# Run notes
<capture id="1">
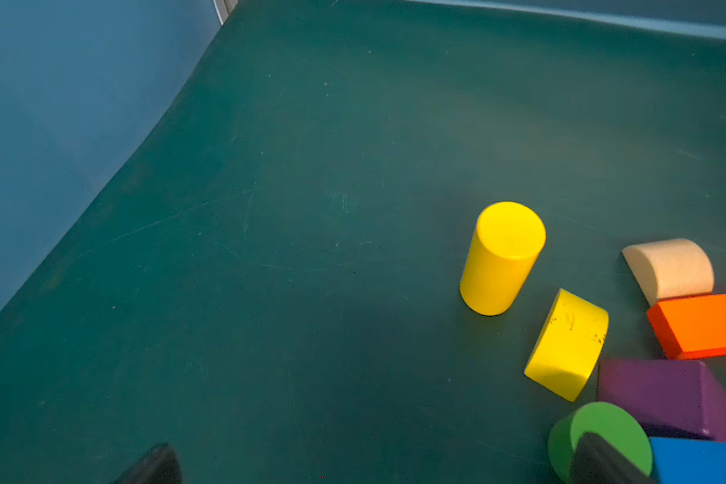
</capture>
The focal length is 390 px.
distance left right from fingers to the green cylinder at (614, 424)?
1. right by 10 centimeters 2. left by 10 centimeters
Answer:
1.
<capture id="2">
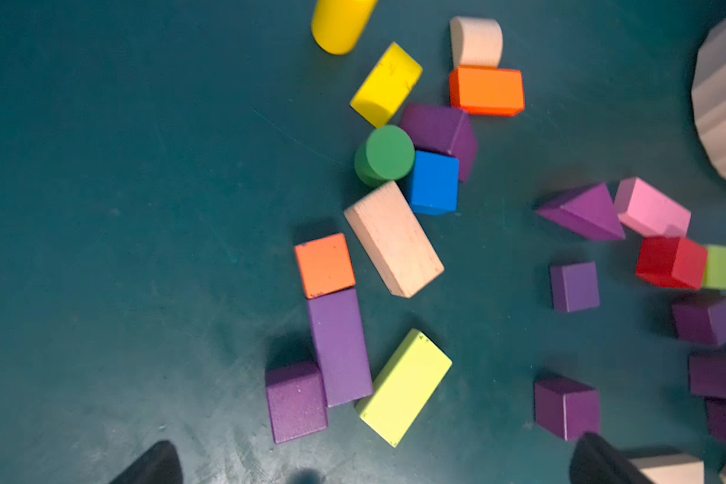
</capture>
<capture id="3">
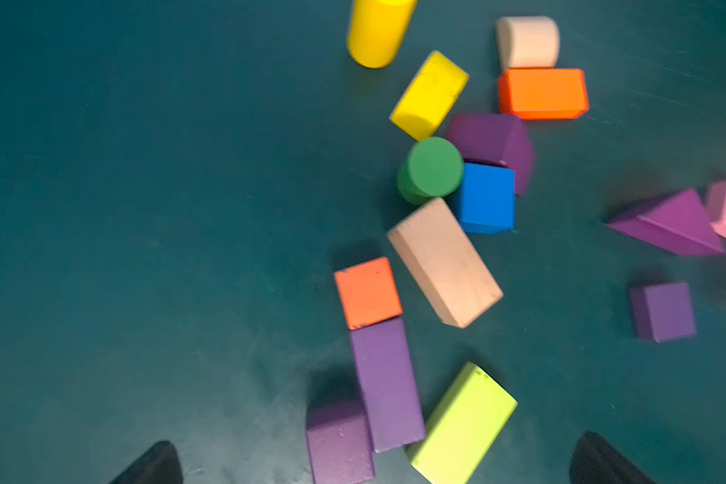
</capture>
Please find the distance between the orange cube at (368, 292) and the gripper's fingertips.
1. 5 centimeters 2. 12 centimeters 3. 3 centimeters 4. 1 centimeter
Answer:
2.
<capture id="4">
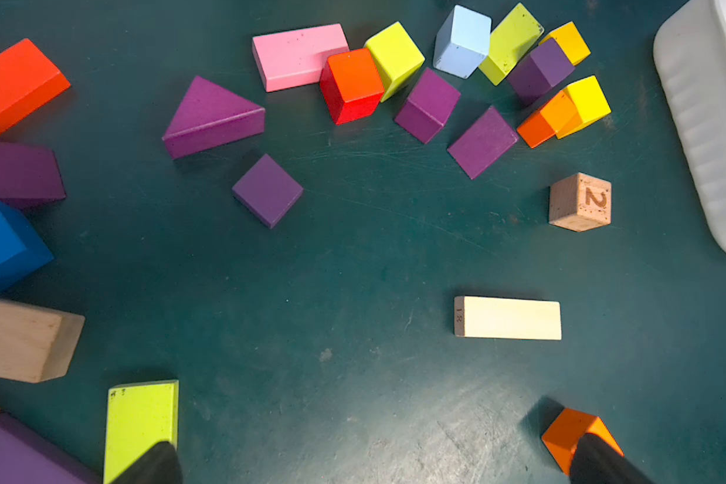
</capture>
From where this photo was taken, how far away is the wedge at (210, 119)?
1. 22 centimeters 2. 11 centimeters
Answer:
1.
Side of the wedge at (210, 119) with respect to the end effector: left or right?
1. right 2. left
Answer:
2.
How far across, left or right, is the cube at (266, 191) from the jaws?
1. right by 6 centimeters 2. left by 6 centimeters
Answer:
2.
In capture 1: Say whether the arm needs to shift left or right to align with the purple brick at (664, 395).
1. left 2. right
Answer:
2.
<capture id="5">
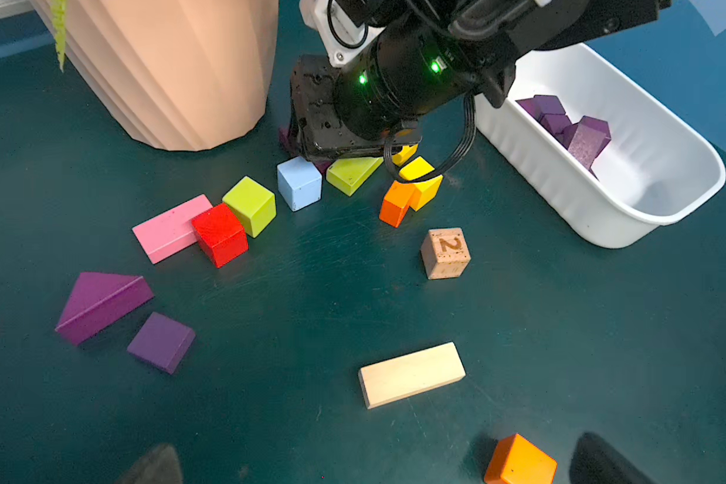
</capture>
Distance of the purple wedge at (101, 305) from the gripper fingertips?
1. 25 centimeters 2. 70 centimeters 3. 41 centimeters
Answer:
1.
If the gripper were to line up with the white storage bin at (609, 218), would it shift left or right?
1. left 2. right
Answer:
2.
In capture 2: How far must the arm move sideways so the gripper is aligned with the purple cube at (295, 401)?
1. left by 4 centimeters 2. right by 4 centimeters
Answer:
1.
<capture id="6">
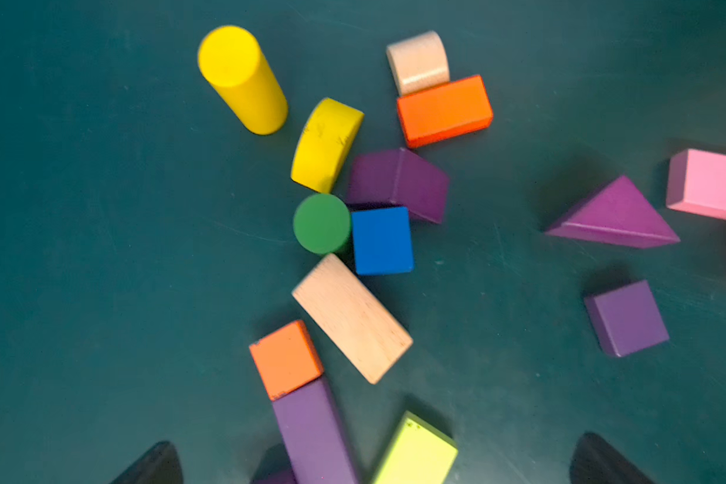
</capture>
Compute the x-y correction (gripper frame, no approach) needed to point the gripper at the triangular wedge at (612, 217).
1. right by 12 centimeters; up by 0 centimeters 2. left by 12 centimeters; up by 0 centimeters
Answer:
1.
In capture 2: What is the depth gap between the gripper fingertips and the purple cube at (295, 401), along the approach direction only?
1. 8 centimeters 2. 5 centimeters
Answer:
1.
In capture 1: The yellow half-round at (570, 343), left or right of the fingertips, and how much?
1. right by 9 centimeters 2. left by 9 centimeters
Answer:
1.
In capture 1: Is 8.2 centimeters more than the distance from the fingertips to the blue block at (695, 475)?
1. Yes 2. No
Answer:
2.
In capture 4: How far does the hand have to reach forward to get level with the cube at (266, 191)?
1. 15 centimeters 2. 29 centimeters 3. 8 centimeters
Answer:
1.
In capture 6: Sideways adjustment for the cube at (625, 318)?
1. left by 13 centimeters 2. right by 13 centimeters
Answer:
2.
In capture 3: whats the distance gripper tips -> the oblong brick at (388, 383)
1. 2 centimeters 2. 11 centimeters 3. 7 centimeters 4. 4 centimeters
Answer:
2.
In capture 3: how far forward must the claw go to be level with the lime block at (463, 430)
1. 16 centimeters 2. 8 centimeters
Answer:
2.
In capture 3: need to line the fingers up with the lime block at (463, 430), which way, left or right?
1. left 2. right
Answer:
2.
